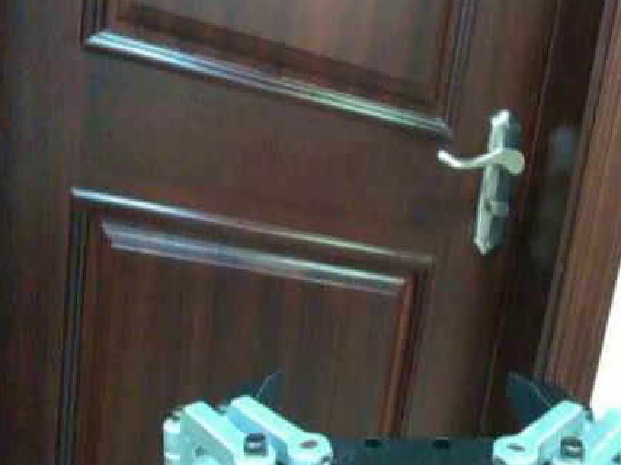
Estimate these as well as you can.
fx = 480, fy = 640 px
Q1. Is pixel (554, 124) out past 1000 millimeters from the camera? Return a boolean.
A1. False

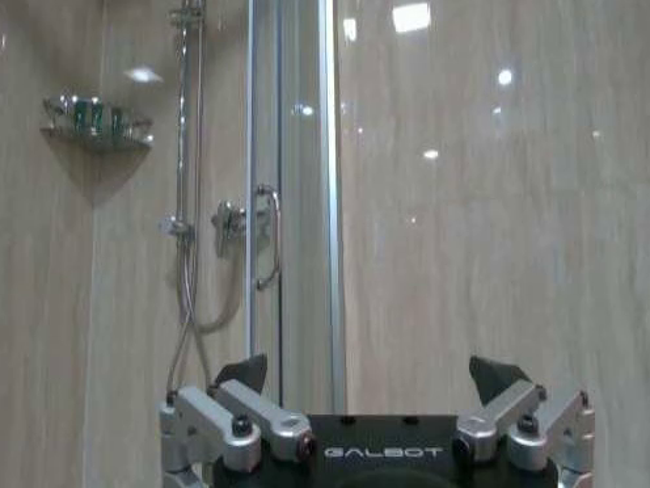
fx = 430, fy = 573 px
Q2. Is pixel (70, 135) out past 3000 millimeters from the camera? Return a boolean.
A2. False

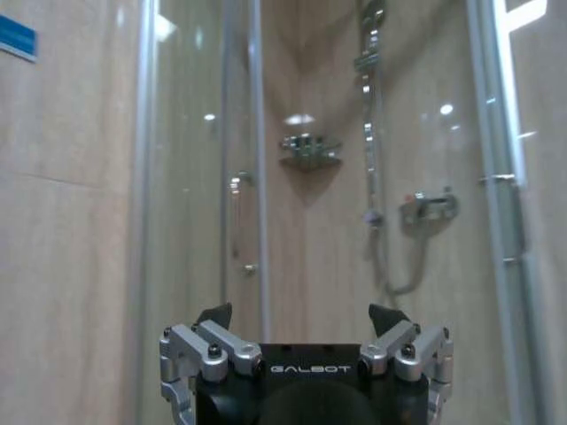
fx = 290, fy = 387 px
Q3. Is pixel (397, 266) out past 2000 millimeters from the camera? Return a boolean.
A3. False

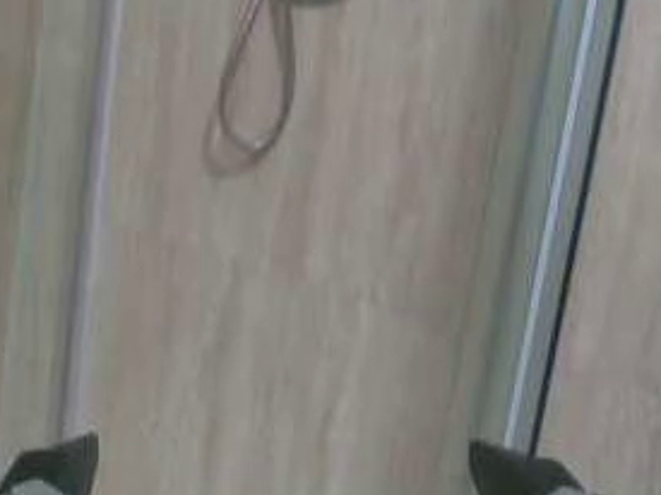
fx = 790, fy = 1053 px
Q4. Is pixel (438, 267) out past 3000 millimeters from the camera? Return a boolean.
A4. False

